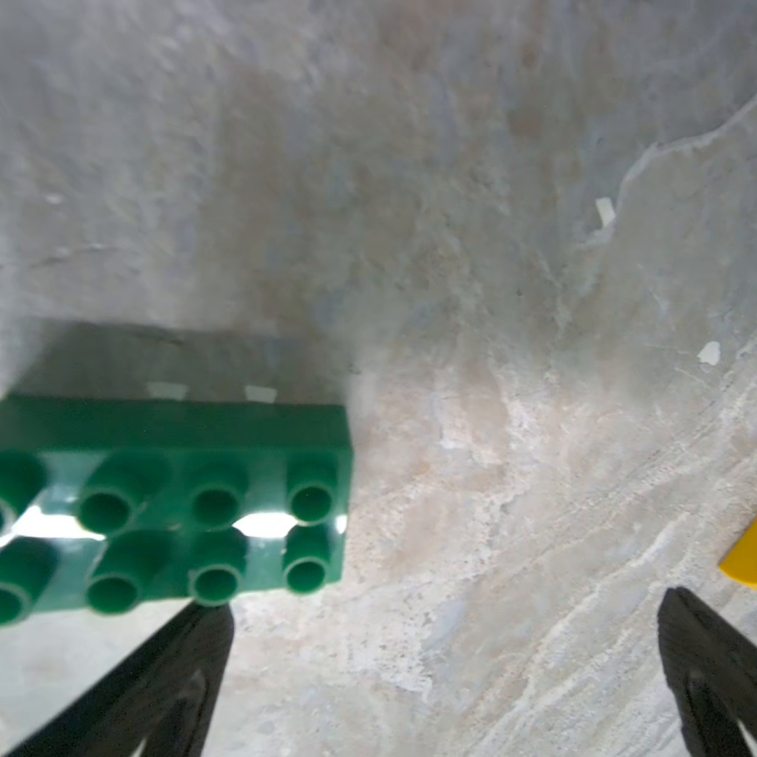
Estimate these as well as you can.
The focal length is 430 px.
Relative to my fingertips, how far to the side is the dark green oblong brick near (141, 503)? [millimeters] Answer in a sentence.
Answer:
Centering the tool tip on the dark green oblong brick near (141, 503) calls for a sideways translation of 51 mm left.
